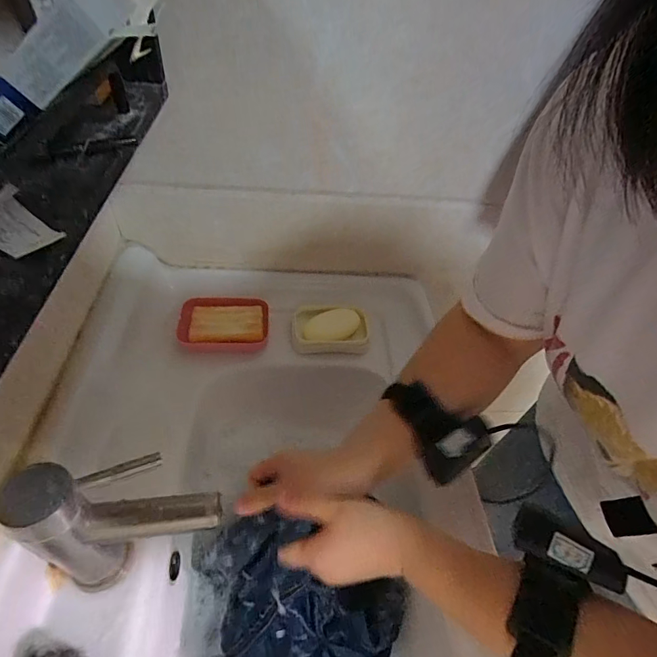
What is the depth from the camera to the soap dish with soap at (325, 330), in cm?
61.9
